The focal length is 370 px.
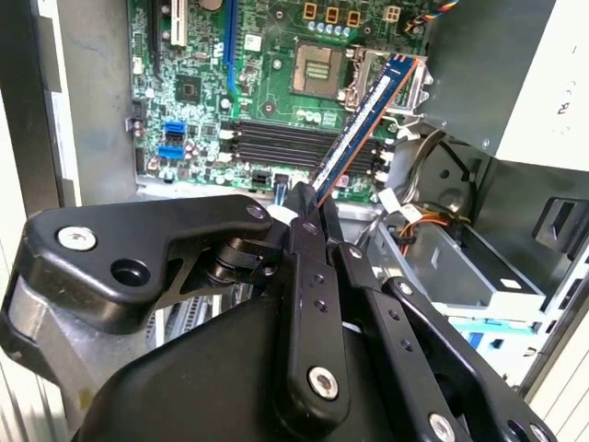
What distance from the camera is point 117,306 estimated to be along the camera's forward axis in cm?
6.3

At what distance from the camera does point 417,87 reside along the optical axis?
0.307m

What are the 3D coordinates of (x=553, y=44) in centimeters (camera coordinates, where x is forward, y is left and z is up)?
(19.0, -13.7, 9.2)

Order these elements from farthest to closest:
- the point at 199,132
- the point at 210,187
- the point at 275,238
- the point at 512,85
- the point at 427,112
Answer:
the point at 210,187, the point at 199,132, the point at 427,112, the point at 512,85, the point at 275,238

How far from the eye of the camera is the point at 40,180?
0.618 feet

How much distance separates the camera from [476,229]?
387 millimetres

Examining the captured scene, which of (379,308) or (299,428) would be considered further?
(379,308)

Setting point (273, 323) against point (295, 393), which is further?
point (273, 323)

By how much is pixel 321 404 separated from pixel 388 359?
2.4 cm

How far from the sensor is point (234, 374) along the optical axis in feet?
0.218

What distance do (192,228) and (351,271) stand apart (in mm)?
53

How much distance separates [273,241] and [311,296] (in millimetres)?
32

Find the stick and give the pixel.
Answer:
(363, 121)

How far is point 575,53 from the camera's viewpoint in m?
0.192

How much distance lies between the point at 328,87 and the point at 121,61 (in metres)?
0.173

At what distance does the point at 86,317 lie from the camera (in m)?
0.065

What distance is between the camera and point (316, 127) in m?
0.340

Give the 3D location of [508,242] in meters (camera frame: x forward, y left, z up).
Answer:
(0.329, -0.196, -0.020)
